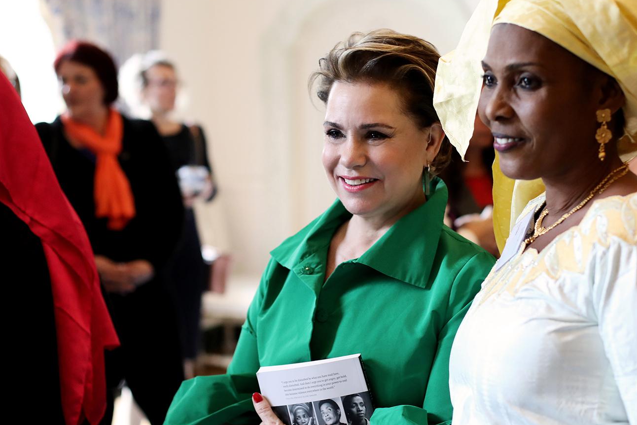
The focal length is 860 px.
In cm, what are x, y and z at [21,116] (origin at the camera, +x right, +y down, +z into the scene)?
(-63, -20, 189)

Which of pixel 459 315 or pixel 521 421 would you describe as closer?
pixel 521 421

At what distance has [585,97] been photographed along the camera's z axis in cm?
109

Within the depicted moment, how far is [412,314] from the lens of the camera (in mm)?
1469

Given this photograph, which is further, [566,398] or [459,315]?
[459,315]

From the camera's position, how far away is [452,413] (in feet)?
4.36

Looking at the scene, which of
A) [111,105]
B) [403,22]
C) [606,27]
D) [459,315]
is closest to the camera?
[606,27]

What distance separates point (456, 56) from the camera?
49.8 inches

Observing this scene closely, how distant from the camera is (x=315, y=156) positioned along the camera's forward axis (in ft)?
24.1

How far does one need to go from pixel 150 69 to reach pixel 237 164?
2.61 metres

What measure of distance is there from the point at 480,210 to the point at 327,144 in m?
1.65

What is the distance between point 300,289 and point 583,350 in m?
0.68

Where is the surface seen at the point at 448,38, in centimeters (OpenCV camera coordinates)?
(100, -134, 664)

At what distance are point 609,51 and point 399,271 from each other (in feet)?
1.92

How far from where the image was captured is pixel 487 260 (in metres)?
1.50

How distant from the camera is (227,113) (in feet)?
24.3

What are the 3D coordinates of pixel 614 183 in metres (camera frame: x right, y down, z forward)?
(0.39, -0.04, 1.12)

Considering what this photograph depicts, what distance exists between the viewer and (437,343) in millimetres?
1454

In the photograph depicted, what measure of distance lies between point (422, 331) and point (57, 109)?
15.8 ft

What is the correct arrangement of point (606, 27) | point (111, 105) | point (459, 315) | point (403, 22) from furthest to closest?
point (403, 22)
point (111, 105)
point (459, 315)
point (606, 27)

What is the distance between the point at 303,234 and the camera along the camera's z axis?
5.59 ft

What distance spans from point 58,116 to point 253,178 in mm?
4078
